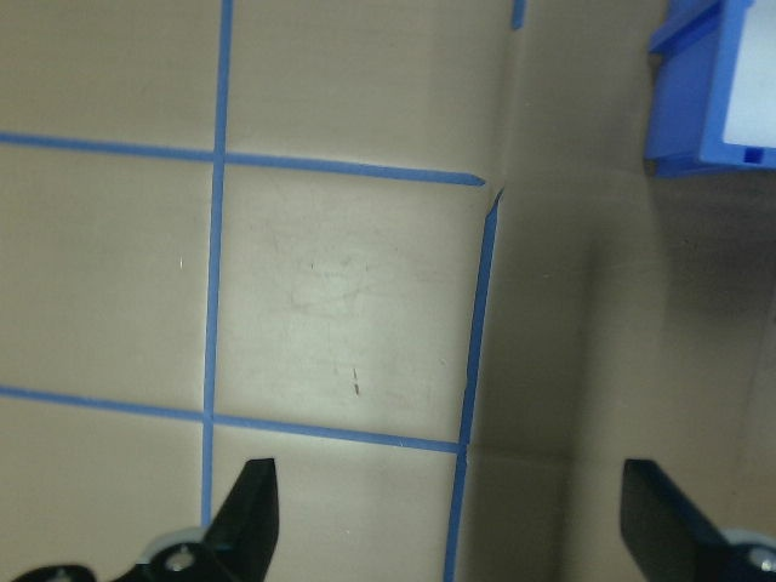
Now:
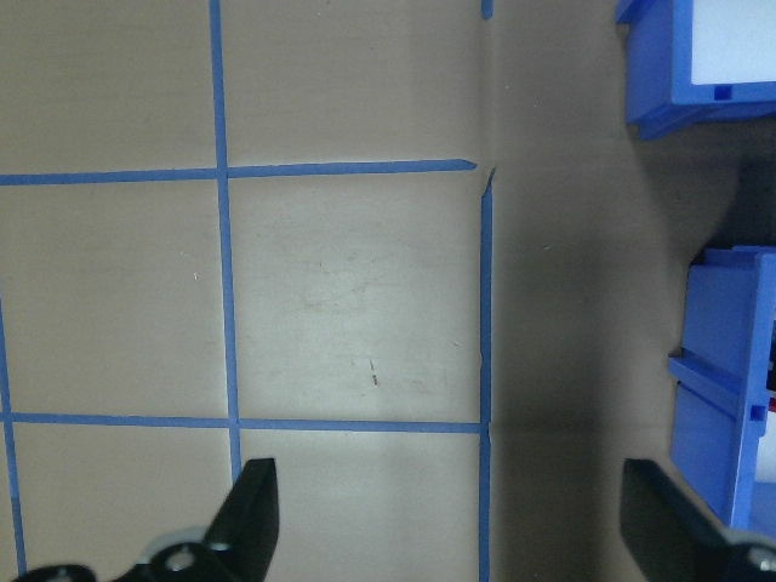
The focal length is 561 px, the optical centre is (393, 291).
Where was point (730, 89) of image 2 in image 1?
[761, 152]
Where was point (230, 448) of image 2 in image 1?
[203, 443]
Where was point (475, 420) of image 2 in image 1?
[454, 439]
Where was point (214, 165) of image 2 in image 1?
[211, 147]
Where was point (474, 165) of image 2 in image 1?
[483, 182]
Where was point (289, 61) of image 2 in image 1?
[301, 48]
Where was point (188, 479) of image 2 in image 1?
[155, 468]
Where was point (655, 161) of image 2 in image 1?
[668, 201]
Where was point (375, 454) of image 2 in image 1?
[349, 462]
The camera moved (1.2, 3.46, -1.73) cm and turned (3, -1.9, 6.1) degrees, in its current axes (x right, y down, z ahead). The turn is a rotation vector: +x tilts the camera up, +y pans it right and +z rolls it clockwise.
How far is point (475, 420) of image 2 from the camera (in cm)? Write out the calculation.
Same point in image 1: (454, 439)
Lens distortion: small
Corrected for the turn = (454, 439) rotated by (-3, 1.9, -6.1) degrees = (491, 463)
Shift in y = 463 - 420 = 43 px
Pixels from centre = 463 - 291 = 172 px
Depth = (focal length · move down - pixels from centre · move ahead) / shift = (561 · 3.46 - 172 · (-1.73)) / 43 = (1941.06 - (-297.56)) / 43 = 2238.62 / 43 = 52.1 cm
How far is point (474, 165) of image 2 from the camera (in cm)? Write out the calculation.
Same point in image 1: (483, 182)
Lens distortion: small
Corrected for the turn = (483, 182) rotated by (-3, 1.9, -6.1) degrees = (491, 202)
Shift in y = 202 - 165 = 37 px
Pixels from centre = 202 - 291 = -89 px
Depth = (focal length · move down - pixels from centre · move ahead) / shift = (561 · 3.46 - (-89) · (-1.73)) / 37 = (1941.06 - 153.97) / 37 = 1787.09 / 37 = 48.3 cm
